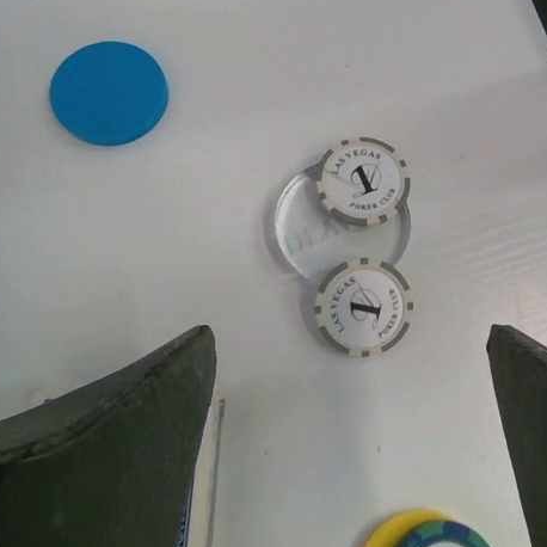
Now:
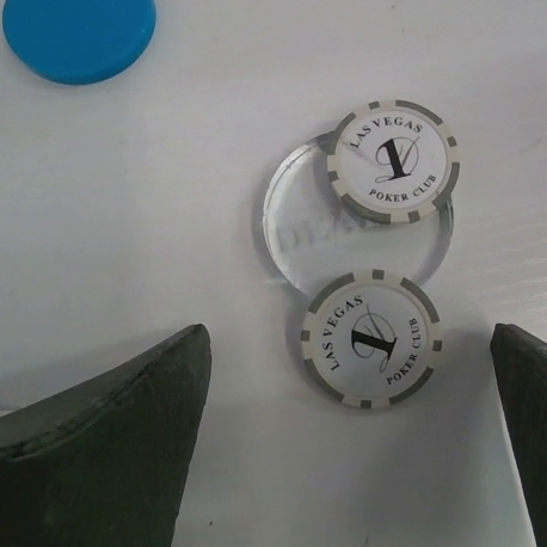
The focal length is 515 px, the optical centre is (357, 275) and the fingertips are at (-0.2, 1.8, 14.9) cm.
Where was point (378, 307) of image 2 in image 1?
[366, 284]
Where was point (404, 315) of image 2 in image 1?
[385, 287]
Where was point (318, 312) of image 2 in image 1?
[325, 292]
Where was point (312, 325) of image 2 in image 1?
[322, 302]
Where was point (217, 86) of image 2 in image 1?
[223, 138]
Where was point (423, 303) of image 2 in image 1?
[397, 278]
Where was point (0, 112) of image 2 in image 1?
[56, 172]
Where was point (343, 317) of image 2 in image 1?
[343, 293]
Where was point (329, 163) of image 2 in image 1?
[318, 187]
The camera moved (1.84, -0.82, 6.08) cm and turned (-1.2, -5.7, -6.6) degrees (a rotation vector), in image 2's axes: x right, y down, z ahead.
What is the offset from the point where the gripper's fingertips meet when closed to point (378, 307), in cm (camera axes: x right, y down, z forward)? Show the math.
Same point in image 1: (366, 284)
Lens distortion: small
With the camera's turn undone = (366, 284) rotated by (1.2, 5.7, 6.6) degrees = (417, 277)
Disparity in x = 417 - 378 = 39 px
Pixels from centre = 417 - 357 = 60 px
Depth = (focal length * move right - pixels from centre * move ahead) / disparity = (515 * 1.84 - 60 * 6.08) / 39 = (947.6 - 364.8) / 39 = 582.8 / 39 = 14.9 cm
Right of the camera = (x - centre x) * depth / focal length = (378 - 357) * 14.9 / 515 = 0.6 cm
Down from the camera = (y - centre y) * depth / focal length = (307 - 275) * 14.9 / 515 = 0.9 cm
Offset = (right, down, depth) - fingertips = (0.6, 0.9, 14.9) - (-0.2, 1.8, 14.9) = (0.8, -0.9, 0.0) cm
Would closing now pinch that exact spot? maybe
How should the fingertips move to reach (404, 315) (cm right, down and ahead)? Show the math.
Same point in image 1: (385, 287)
Lens distortion: small
With the camera's turn undone = (385, 287) rotated by (1.2, 5.7, 6.6) degrees = (436, 282)
Disparity in y = 282 - 315 = -33 px
Pixels from centre = 282 - 275 = 7 px
Depth = (focal length * move down - pixels from centre * move ahead) / disparity = (515 * (-0.82) - 7 * 6.08) / (-33) = (-422.3 - 42.56) / (-33) = -464.86 / (-33) = 14.1 cm
Right of the camera = (x - centre x) * depth / focal length = (404 - 357) * 14.1 / 515 = 1.3 cm
Down from the camera = (y - centre y) * depth / focal length = (315 - 275) * 14.1 / 515 = 1.1 cm
Offset = (right, down, depth) - fingertips = (1.3, 1.1, 14.1) - (-0.2, 1.8, 14.9) = (1.5, -0.7, -0.8) cm
Would closing now pinch that exact spot? maybe
